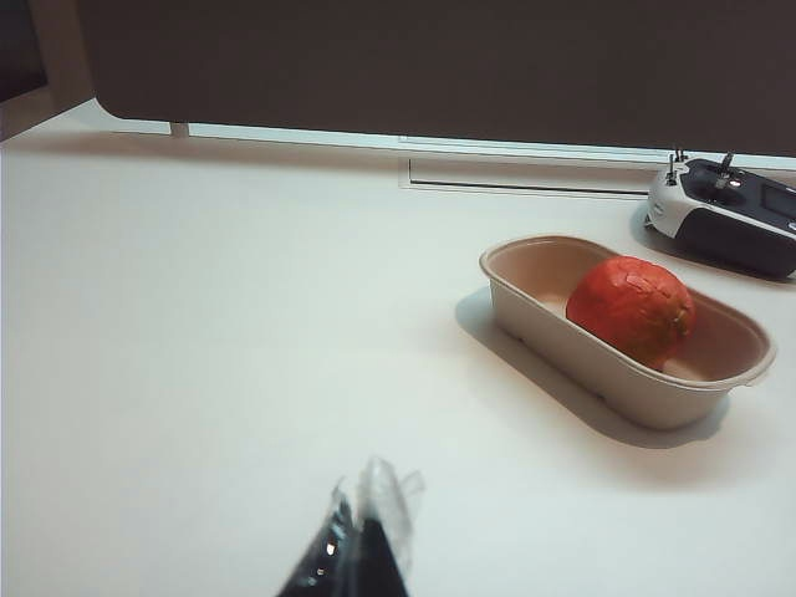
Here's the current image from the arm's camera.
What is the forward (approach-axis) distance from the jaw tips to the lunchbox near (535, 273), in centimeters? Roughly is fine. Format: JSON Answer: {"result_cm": 34}
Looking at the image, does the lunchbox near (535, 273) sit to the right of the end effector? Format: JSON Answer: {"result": true}
